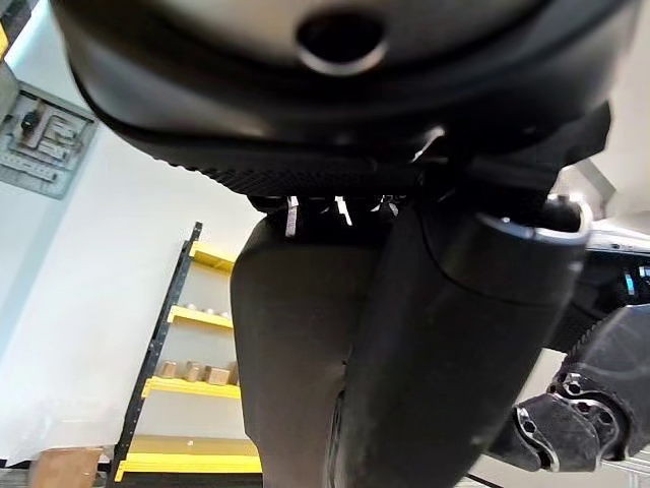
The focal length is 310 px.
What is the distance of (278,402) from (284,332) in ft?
0.098

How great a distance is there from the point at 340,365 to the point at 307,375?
0.043 ft

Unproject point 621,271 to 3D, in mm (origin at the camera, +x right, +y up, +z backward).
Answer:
(149, -6, -158)

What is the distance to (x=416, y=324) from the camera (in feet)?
0.225

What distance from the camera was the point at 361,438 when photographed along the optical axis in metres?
0.079

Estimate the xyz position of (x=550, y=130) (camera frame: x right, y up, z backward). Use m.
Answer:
(0.039, 0.023, -0.055)

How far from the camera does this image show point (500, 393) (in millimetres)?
68

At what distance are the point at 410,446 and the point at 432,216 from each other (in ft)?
0.183

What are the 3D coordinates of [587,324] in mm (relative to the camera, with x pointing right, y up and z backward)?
(122, -31, -147)

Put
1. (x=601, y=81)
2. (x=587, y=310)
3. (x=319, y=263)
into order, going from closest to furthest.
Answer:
1. (x=601, y=81)
2. (x=319, y=263)
3. (x=587, y=310)

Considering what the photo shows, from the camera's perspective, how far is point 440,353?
0.068 meters

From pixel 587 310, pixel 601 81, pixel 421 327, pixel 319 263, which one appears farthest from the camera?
pixel 587 310

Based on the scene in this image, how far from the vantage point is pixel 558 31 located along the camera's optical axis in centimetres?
4.2

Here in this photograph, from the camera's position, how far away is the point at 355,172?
63 millimetres

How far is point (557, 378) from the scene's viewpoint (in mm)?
124

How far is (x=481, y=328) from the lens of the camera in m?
0.064

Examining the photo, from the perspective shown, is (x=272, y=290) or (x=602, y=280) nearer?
(x=272, y=290)

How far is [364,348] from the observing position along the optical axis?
8.0cm

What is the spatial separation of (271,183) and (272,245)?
2.4 centimetres

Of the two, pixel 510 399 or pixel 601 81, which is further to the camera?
pixel 510 399

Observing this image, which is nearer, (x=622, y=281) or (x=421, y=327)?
(x=421, y=327)

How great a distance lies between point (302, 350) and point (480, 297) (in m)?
0.062

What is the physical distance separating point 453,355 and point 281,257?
54 millimetres
